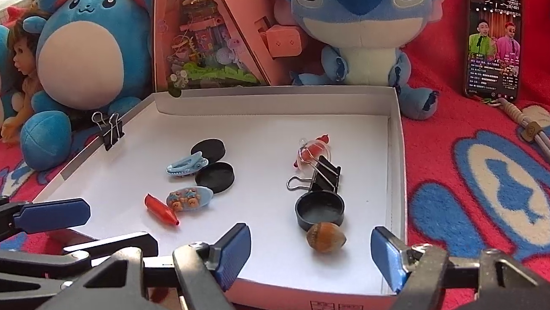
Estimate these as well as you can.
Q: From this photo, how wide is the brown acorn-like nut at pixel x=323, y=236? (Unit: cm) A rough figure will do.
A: 2 centimeters
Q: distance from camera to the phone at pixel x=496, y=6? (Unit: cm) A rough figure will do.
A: 31 centimeters
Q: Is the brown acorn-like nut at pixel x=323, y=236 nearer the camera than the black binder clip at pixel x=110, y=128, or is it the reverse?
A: the brown acorn-like nut
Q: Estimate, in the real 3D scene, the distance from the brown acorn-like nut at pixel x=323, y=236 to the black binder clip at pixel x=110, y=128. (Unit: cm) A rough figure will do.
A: 26 centimeters
